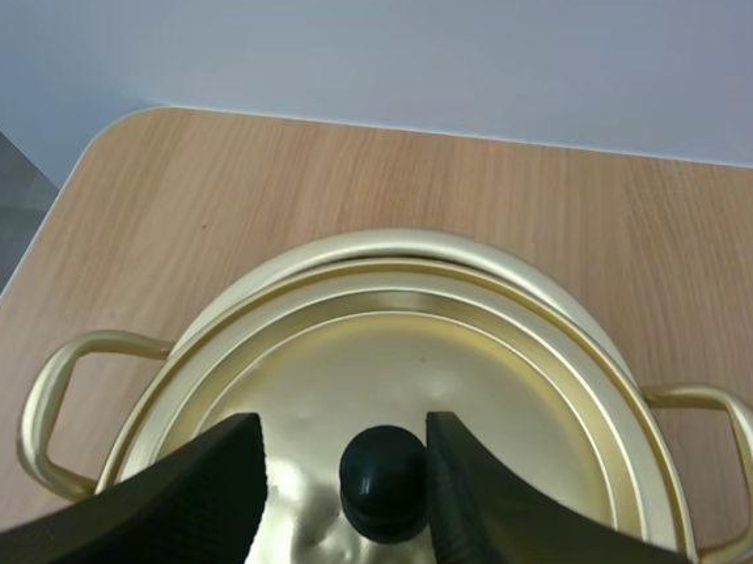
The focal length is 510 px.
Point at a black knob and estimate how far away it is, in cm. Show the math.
Position in the image: (384, 479)
Endpoints: (383, 425), (383, 543)
Apparent size = 543 - 425 = 118 px
Real size ≈ 3.0 cm
Depth = focal length · real size / apparent size = 510 · 3.0 / 118 = 13.0 cm
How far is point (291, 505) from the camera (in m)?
0.140
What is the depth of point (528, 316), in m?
0.162
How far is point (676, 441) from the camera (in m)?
0.223
